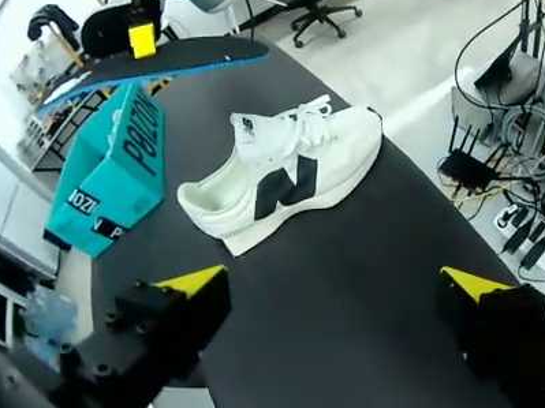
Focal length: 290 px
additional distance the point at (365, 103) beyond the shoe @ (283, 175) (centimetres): 116
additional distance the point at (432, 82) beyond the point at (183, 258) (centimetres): 88
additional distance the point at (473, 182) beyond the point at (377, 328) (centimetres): 58
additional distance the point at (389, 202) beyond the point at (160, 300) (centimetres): 26
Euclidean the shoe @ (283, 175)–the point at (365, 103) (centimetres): 138
